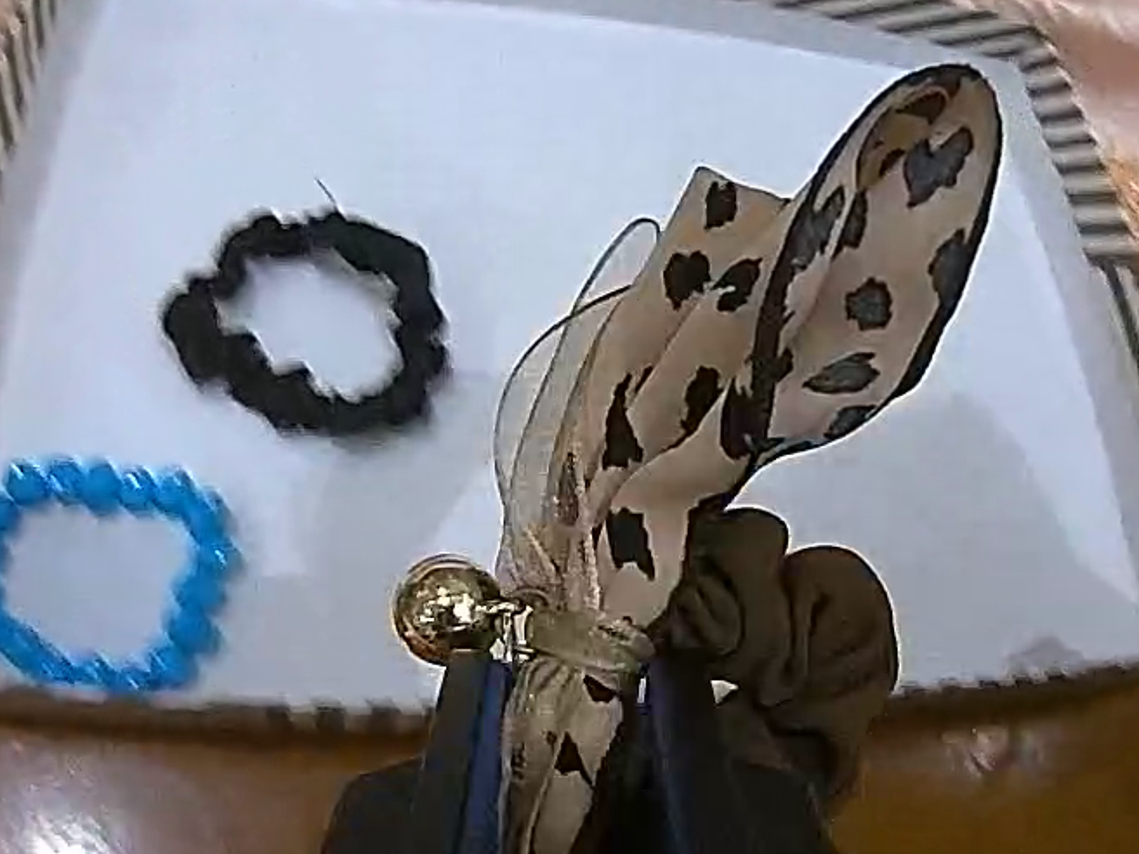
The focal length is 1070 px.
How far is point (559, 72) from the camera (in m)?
0.32
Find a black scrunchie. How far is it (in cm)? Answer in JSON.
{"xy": [287, 398], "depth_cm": 24.4}
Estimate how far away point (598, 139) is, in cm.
31.1
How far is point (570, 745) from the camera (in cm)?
11.3
